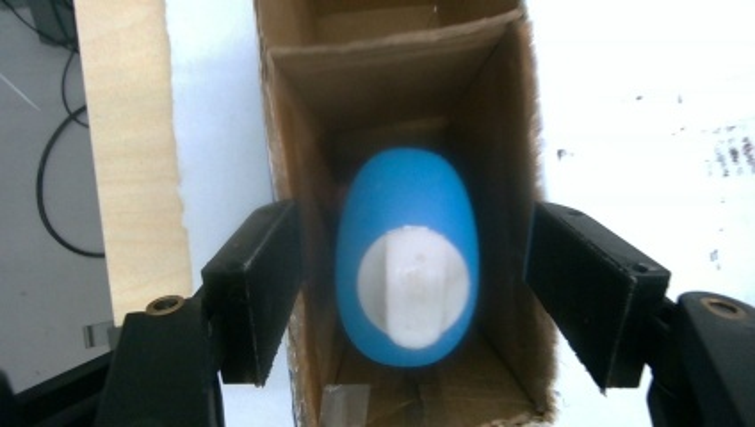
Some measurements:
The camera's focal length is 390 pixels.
Q: gripper aperture needed for the white cap? Give it in centimeters.
A: 3.3 cm
Q: how far between the white cap at (412, 280) and the raw corrugated cardboard box at (392, 73)
Give it in centimeters.
A: 10.0 cm
Q: Report the depth value at the raw corrugated cardboard box. Give it in centimeters.
A: 17.0 cm
